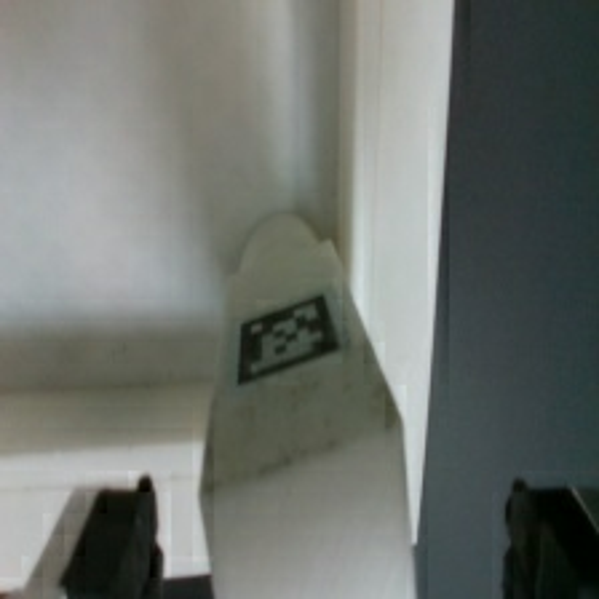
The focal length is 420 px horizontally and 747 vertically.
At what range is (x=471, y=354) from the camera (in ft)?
0.55

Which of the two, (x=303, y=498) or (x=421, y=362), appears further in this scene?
(x=421, y=362)

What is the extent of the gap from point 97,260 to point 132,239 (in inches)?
0.47

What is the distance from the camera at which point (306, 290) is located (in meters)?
0.10

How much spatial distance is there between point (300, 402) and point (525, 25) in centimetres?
12.8

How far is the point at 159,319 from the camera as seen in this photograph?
0.15 meters

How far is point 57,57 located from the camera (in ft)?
0.43

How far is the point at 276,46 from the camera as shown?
0.451 ft

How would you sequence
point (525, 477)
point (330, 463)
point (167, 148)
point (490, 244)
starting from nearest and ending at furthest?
point (330, 463), point (167, 148), point (490, 244), point (525, 477)

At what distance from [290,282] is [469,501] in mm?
115

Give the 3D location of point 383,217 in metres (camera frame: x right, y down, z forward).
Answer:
(0.023, -0.013, 0.124)

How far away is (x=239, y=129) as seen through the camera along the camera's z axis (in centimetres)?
14.0

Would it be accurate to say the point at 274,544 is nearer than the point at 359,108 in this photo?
Yes

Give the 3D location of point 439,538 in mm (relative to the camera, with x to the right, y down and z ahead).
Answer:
(59, 59, 182)

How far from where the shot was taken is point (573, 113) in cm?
15.8

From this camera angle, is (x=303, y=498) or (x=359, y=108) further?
(x=359, y=108)

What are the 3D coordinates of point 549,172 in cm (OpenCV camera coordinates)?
(9.3, -2.6, 16.0)

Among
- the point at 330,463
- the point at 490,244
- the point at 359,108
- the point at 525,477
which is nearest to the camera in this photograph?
the point at 330,463

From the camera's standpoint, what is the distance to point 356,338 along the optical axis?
0.08 metres

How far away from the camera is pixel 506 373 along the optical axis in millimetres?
173

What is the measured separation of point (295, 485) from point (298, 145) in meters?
0.09

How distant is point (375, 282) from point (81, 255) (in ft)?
0.32

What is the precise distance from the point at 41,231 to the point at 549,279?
0.18m
